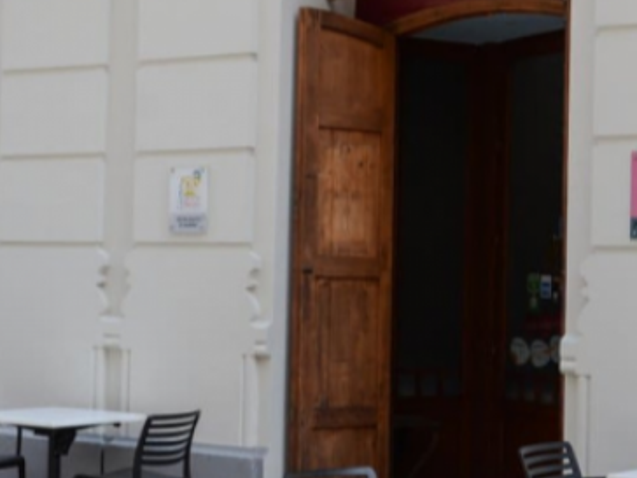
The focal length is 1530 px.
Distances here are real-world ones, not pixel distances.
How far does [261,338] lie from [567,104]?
238 cm

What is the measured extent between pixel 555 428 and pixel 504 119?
7.58 feet

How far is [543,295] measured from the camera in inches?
445

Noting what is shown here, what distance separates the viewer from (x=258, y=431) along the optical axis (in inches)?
368

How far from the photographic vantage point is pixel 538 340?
443 inches

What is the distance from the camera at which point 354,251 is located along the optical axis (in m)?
9.81

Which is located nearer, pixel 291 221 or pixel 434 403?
pixel 291 221

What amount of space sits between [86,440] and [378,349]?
199 centimetres

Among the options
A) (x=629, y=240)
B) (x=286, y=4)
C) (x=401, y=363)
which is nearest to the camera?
(x=629, y=240)

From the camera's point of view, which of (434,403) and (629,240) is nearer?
(629,240)

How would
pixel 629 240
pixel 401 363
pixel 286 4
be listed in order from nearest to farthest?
pixel 629 240 < pixel 286 4 < pixel 401 363

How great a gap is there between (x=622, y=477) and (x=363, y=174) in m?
3.41

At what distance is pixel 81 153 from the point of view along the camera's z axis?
1019 centimetres

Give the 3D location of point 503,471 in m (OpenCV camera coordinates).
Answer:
(1.37, 1.73, 11.40)

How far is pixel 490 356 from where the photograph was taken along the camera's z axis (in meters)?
11.5

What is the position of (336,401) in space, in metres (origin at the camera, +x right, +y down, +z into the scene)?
(0.12, 1.02, 9.63)

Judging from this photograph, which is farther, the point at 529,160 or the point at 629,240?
the point at 529,160

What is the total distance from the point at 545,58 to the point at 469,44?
570mm

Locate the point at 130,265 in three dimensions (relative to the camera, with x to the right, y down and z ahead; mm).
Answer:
(-1218, 170, 9923)

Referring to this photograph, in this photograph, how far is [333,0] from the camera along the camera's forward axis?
32.4 ft

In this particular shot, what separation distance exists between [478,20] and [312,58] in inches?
66.9

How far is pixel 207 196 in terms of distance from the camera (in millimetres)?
9562

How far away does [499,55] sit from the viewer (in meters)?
11.4
